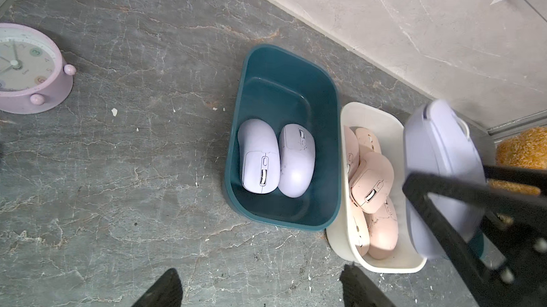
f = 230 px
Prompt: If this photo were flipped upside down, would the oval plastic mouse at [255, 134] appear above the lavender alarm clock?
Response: yes

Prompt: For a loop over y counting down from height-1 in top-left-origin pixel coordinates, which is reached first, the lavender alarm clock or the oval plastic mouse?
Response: the oval plastic mouse

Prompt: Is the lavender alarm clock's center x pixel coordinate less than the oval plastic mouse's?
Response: yes

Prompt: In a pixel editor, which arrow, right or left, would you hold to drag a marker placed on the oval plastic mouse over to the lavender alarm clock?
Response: left

